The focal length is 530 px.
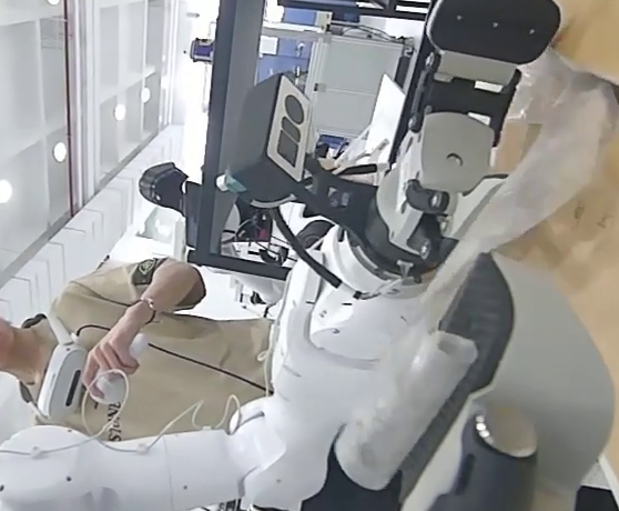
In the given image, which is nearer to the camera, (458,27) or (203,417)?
(458,27)

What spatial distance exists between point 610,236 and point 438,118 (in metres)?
0.103

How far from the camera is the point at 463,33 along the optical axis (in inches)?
11.06

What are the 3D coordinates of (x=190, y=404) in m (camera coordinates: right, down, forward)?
(-0.219, 0.279, 0.954)

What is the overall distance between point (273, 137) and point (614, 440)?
0.196 meters

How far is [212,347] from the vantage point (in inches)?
39.33

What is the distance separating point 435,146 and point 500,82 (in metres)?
0.049

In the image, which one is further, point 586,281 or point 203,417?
point 203,417

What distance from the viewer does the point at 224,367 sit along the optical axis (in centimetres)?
97.8

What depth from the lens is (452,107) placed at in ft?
0.987

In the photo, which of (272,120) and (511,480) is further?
(272,120)

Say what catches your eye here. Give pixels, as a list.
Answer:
- clear tape [552, 142]

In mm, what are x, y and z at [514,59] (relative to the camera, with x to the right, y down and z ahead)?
(103, -98, 287)

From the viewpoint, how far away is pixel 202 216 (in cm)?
85.2

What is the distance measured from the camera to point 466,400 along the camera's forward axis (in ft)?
0.284

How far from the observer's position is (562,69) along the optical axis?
30.7 centimetres

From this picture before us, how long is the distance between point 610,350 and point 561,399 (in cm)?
16.6

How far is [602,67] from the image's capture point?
0.235 m
